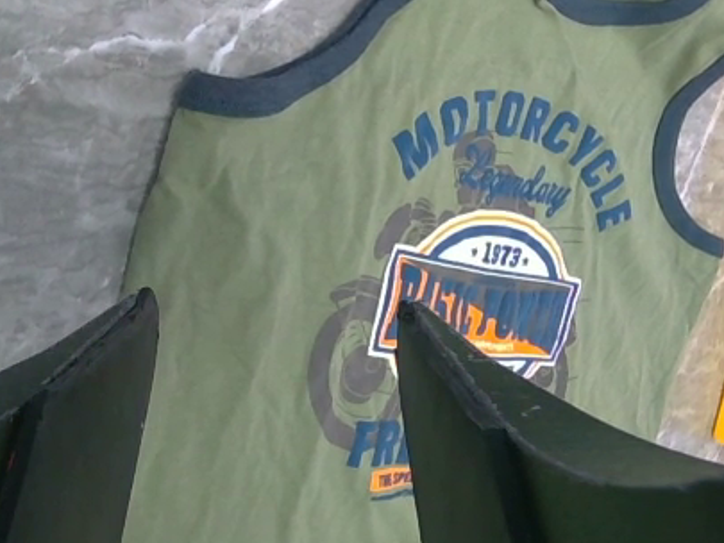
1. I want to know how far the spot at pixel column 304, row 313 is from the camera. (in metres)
Approx. 0.363 metres.
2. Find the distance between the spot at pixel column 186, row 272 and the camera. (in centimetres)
Approx. 31.6 centimetres.
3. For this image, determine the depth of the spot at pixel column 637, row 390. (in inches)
Approx. 23.3 inches.
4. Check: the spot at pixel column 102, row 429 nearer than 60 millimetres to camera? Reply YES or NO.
NO.
